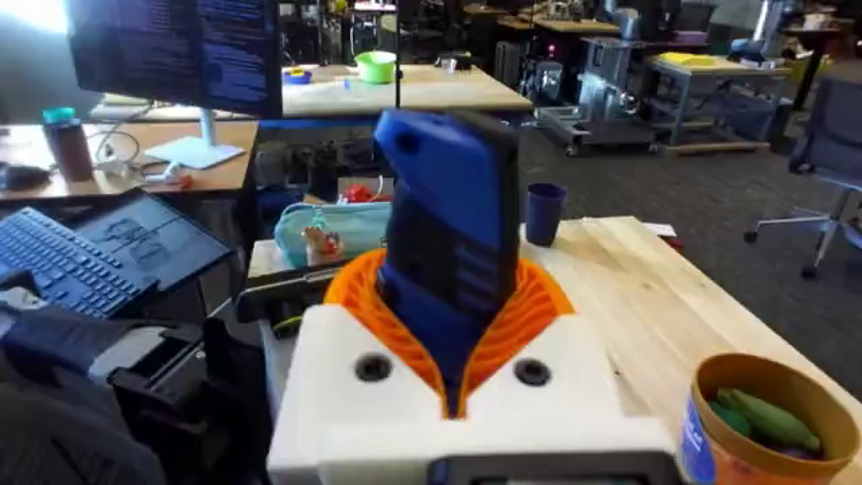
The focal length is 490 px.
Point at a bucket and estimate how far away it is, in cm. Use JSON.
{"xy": [375, 61], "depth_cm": 259.5}
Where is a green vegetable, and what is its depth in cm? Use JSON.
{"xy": [773, 422], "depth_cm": 49.1}
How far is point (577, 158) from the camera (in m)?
4.067
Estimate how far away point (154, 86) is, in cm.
139.7
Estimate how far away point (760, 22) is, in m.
4.668
